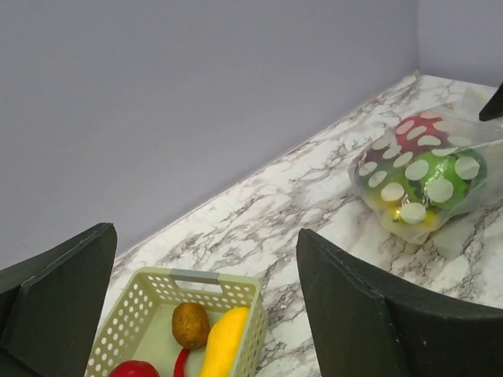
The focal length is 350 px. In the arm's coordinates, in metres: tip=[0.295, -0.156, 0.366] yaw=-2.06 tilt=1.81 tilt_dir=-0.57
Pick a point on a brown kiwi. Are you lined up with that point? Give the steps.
Brown kiwi: at (190, 323)
Where the gripper would land, going straight down: below the picture
Offset right in the picture: about -0.137 m
Offset up in the picture: about 0.177 m
Picture right, in the arm's axes = (cos(yaw), sin(yaw)) = (cos(-2.06), sin(-2.06)) = (-0.470, -0.883)
Picture up, in the arm's axes = (-sin(yaw), cos(yaw)) = (0.883, -0.470)
Move = offset right * picture right + offset up * picture up = -0.137 * (-0.470, -0.883) + 0.177 * (0.883, -0.470) = (0.221, 0.038) m
Goal = tip + move = (0.295, -0.156) + (0.221, 0.038) = (0.516, -0.118) m
Distance to move = sqrt(0.221^2 + 0.038^2) = 0.224 m
Lined up (within 0.02 m)? 0.224 >= 0.02, so no
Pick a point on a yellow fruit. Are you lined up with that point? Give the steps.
Yellow fruit: at (225, 337)
Where the gripper would land, going straight down: below the picture
Offset right in the picture: about -0.084 m
Offset up in the picture: about 0.138 m
Picture right, in the arm's axes = (cos(yaw), sin(yaw)) = (cos(-2.06), sin(-2.06)) = (-0.470, -0.883)
Picture up, in the arm's axes = (-sin(yaw), cos(yaw)) = (0.883, -0.470)
Move = offset right * picture right + offset up * picture up = -0.084 * (-0.470, -0.883) + 0.138 * (0.883, -0.470) = (0.161, 0.009) m
Goal = tip + move = (0.295, -0.156) + (0.161, 0.009) = (0.456, -0.147) m
Distance to move = sqrt(0.161^2 + 0.009^2) = 0.161 m
Lined up (within 0.02 m)? 0.161 >= 0.02, so no
